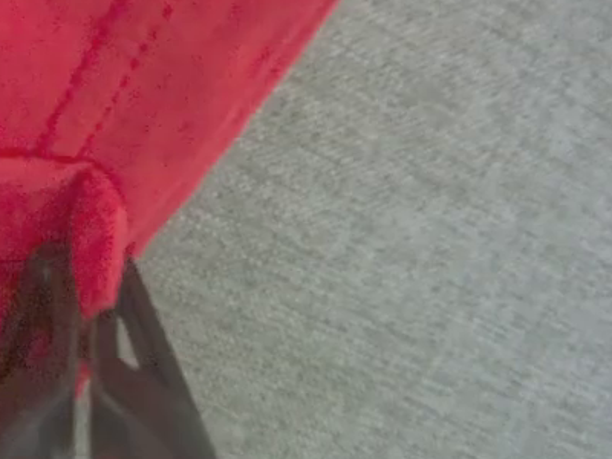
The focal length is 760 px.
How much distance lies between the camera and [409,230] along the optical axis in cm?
11.5

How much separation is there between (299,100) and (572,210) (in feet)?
0.147

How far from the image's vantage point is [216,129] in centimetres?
9.7

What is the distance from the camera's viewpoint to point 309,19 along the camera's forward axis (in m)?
0.098

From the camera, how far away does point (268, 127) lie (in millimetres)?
102

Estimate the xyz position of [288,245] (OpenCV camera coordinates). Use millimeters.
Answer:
(-2, 2, 108)

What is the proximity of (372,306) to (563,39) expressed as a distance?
0.044 meters

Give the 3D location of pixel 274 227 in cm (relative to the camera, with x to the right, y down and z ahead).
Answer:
(-0.4, 0.0, 10.6)

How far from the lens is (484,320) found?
12.4cm

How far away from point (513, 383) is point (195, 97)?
0.067 metres

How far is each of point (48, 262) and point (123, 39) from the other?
1.15 inches

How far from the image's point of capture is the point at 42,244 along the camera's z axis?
0.301 ft

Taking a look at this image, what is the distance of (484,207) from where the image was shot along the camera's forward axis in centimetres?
11.8

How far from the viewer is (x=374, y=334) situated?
0.385ft

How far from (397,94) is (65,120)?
4.4 centimetres

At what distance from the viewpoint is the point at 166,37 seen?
0.091 metres

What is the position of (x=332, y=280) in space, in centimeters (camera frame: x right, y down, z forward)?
(0.3, 0.7, 11.2)
